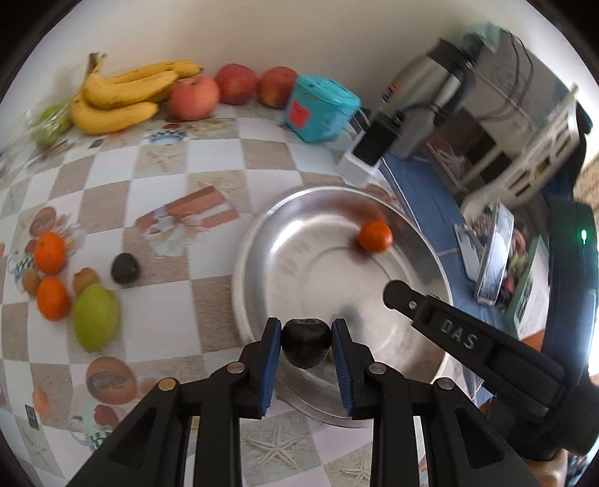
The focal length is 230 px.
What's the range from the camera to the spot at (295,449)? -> approximately 0.142 m
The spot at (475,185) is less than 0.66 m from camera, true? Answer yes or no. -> yes
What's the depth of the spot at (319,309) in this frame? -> approximately 0.204 m
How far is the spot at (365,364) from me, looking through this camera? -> approximately 0.079 m
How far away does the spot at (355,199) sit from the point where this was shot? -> approximately 0.243 m
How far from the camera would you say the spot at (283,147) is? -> approximately 0.280 m
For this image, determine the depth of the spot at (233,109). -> approximately 0.289 m
